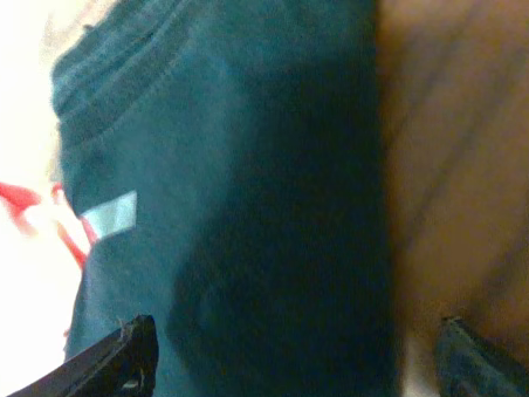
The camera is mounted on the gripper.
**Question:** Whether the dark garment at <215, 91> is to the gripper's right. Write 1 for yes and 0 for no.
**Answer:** 0

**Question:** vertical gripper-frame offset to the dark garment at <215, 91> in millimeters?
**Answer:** up by 53

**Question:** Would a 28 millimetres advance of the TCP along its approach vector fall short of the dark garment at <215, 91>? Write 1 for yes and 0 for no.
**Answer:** 1

